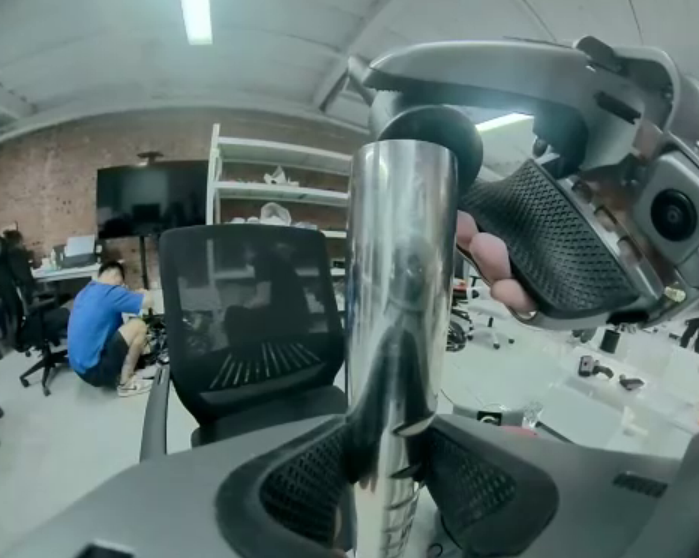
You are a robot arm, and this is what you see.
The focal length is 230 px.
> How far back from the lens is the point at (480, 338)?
The depth is 2399 mm.
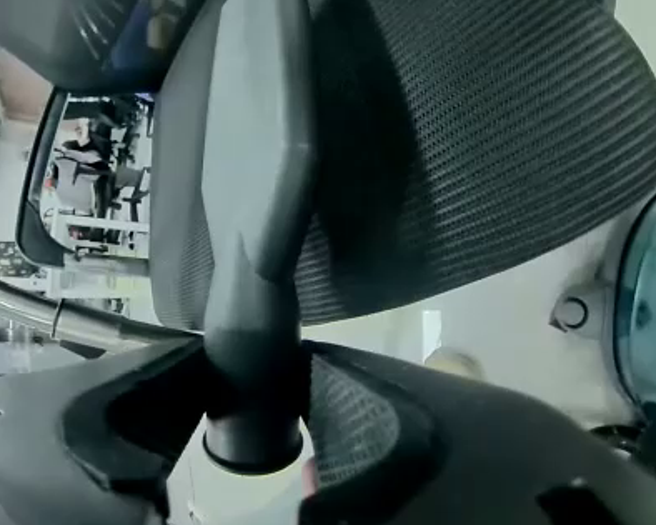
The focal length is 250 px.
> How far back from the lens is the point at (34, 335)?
The depth is 2675 mm.
